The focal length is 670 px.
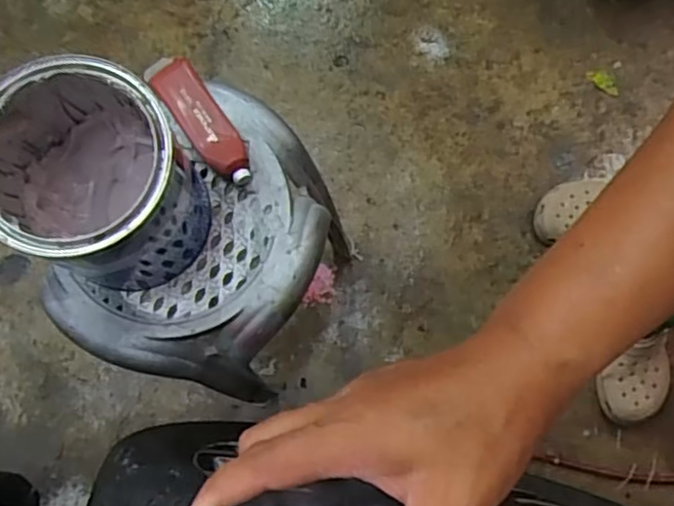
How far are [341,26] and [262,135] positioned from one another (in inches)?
23.25

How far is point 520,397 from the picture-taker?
27.8cm

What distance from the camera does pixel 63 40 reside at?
4.313 ft

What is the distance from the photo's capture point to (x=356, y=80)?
1.23 metres

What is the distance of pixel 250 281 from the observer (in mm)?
712

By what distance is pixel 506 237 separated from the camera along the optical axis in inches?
46.02

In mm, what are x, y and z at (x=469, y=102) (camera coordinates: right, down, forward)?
(245, -277, 1225)

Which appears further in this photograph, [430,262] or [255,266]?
[430,262]

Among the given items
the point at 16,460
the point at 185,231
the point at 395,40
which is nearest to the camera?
the point at 185,231

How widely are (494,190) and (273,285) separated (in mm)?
613

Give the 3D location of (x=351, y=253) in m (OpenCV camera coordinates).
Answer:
(0.025, 0.001, 1.161)

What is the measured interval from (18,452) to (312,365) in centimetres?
50.7

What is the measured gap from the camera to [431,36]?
124.2 cm

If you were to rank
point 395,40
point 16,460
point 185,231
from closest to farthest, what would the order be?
point 185,231 < point 16,460 < point 395,40

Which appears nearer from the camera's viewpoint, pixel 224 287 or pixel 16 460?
pixel 224 287

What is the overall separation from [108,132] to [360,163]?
588mm

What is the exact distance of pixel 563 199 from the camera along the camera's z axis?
3.736ft

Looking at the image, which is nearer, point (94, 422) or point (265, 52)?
point (94, 422)

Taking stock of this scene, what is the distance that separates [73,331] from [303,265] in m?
0.26

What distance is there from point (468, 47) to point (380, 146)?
0.846ft

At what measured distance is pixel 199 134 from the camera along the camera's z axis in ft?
2.38

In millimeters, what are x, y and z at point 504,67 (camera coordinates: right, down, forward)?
(311, -345, 1238)

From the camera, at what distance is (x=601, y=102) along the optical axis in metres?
1.22
